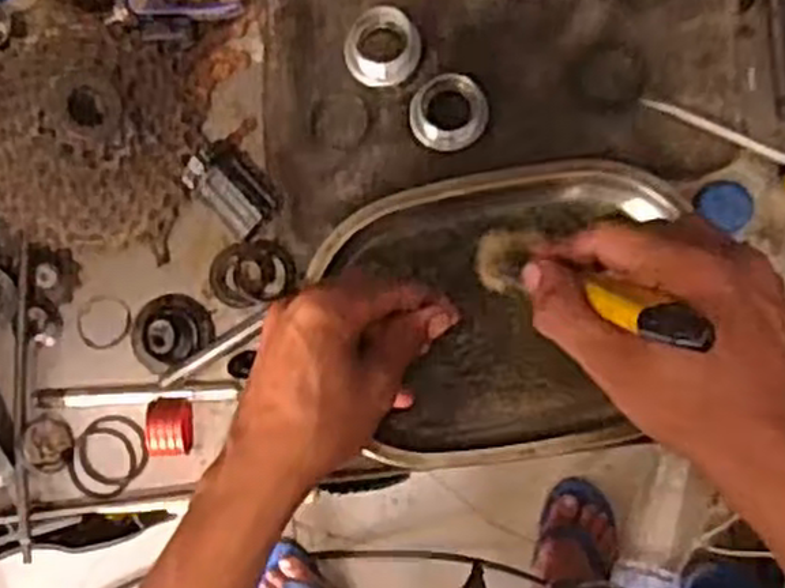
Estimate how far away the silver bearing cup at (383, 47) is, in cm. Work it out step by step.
Edges: (384, 5), (384, 90)
Actual span ≈ 4.9 cm
Apparent span = 90 - 5 = 85 px
Focal length ≈ 970 px
Depth = focal length * actual span / apparent span = 970 * 4.9 / 85 = 55.9 cm
